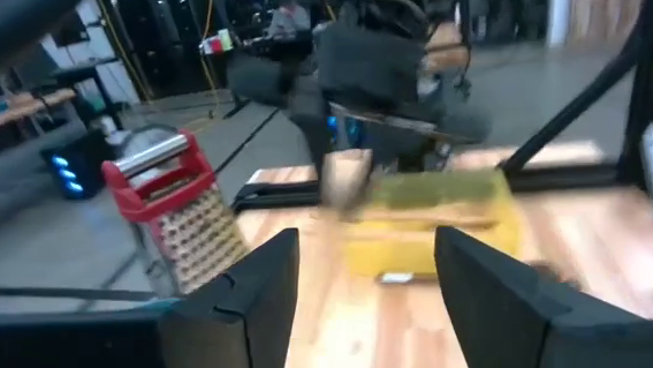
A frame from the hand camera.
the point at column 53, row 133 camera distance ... 3.48m
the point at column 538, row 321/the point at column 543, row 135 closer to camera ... The point at column 538, row 321
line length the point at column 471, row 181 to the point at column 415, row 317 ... 0.28m
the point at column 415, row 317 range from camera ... 0.47m
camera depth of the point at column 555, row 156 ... 0.72m
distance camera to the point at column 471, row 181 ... 0.63m
